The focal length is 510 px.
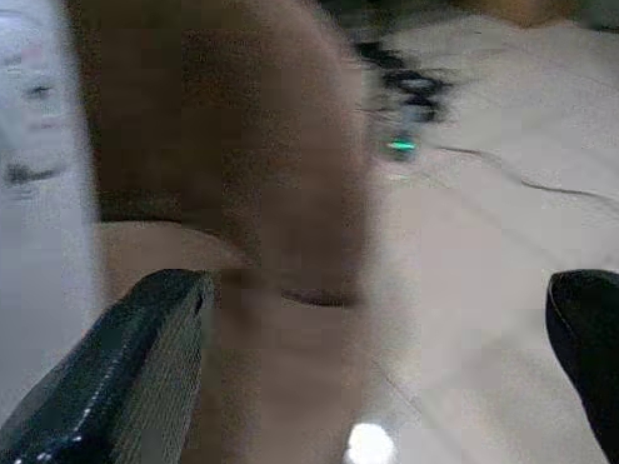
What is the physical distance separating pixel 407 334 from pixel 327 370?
18.55 inches

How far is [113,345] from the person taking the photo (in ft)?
0.223

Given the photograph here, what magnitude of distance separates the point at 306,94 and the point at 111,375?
46.2 cm

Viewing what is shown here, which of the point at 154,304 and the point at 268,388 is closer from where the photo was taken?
the point at 154,304

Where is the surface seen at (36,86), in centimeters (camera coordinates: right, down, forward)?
(-12.6, -6.7, 24.4)

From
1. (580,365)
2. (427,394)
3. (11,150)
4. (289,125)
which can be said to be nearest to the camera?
(580,365)

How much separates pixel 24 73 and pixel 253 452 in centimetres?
36.2

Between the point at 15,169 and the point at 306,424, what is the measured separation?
35.8 centimetres

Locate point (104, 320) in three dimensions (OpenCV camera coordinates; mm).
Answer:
(-29, 13, 74)

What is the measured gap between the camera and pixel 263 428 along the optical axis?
1.562 feet

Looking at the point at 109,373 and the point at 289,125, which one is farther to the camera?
the point at 289,125

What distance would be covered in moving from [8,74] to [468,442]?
31.67 inches

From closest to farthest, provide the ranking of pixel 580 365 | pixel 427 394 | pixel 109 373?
pixel 109 373 < pixel 580 365 < pixel 427 394

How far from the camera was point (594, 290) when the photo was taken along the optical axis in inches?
3.26

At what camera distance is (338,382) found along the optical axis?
1.719 ft

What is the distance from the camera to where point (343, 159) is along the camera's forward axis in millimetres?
492

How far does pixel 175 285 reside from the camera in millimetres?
87

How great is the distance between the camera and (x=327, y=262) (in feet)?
1.785

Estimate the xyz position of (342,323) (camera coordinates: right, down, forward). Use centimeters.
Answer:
(3.8, 10.6, 57.7)

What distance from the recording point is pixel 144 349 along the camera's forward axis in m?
0.069

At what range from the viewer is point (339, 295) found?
58.6 cm

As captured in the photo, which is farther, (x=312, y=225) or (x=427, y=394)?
(x=427, y=394)

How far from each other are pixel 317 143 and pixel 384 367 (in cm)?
55.2
